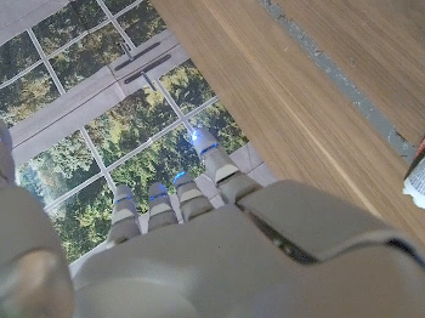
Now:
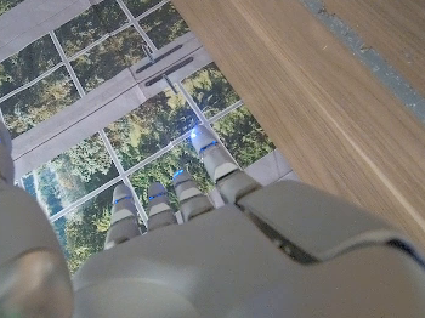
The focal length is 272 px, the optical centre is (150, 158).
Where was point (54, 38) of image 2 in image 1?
[31, 35]
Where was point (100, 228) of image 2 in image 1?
[83, 223]
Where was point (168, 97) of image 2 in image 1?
[146, 94]
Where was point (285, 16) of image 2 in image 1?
[251, 19]
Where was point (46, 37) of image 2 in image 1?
[24, 34]
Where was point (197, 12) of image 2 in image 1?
[173, 11]
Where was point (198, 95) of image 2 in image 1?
[176, 91]
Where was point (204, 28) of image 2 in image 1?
[180, 26]
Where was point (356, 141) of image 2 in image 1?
[315, 135]
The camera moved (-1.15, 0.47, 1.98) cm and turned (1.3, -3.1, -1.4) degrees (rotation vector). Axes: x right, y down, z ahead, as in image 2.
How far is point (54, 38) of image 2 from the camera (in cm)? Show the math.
Same point in image 1: (31, 35)
Lens distortion: small, but non-square pixels can throw off triangulation
Depth: about 72.4 cm
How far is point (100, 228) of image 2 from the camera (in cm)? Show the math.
Same point in image 1: (83, 223)
Lens distortion: small, but non-square pixels can throw off triangulation
Depth: about 51.7 cm
